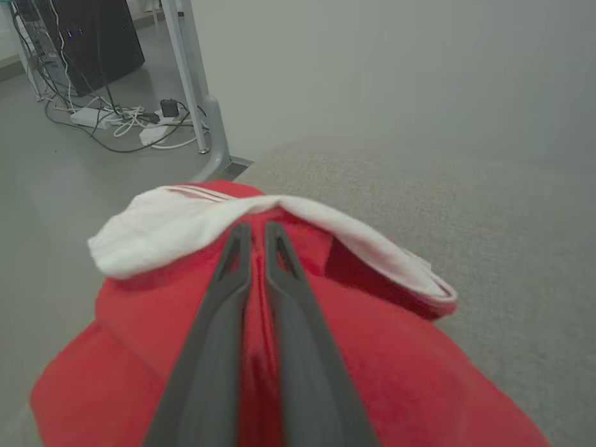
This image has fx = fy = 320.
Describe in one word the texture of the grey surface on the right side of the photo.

Speckled

From this vantage point, how far off is the black cabinet at (79, 27), in centimetres? Roughly is fine.

129 cm

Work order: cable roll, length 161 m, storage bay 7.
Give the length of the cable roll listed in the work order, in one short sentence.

The cable roll is 161 m long.

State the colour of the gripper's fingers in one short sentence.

The gripper's fingers are dark grey.

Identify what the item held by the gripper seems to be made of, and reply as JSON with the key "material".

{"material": "fabric"}

Which is nearer to us in this shot, the surface at (533, 376) or the surface at (279, 73)?

The surface at (533, 376)

